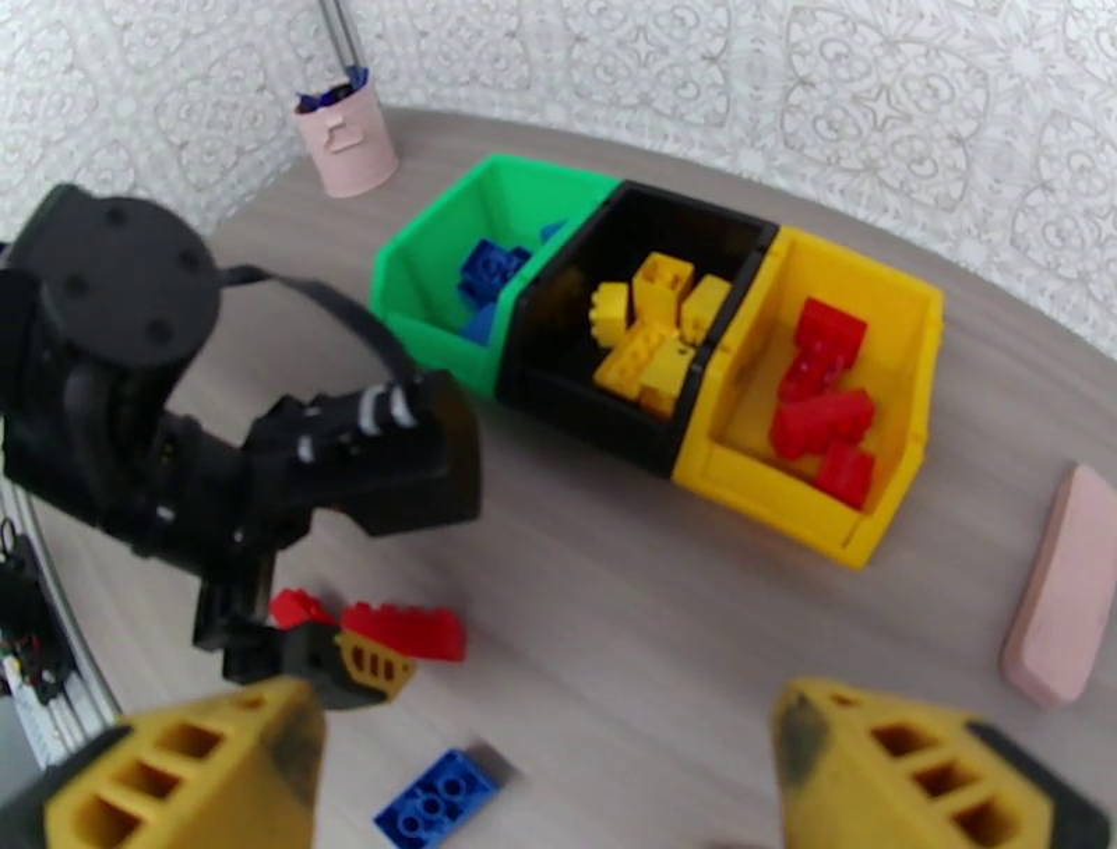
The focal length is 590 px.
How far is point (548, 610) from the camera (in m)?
0.31
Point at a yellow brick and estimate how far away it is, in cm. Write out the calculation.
Pixel: (665, 278)
Opposite edges: (632, 280), (683, 297)
Size in the image = sqrt((683 - 632)^2 + (297 - 280)^2) = 54 px
Real size: about 3.5 cm
Distance = focal length * real size / size in the image = 590 * 3.5 / 54 = 38.2 cm
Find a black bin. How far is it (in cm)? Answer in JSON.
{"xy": [552, 355], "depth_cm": 38.6}
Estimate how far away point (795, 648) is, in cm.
27.9
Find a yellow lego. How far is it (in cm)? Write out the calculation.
Pixel: (610, 299)
Opposite edges: (607, 348), (610, 282)
Size in the image = sqrt((610 - 607)^2 + (348 - 282)^2) = 66 px
Real size: about 4.5 cm
Distance = focal length * real size / size in the image = 590 * 4.5 / 66 = 40.2 cm
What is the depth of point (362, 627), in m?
0.29
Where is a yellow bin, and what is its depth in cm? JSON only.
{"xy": [726, 461], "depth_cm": 29.8}
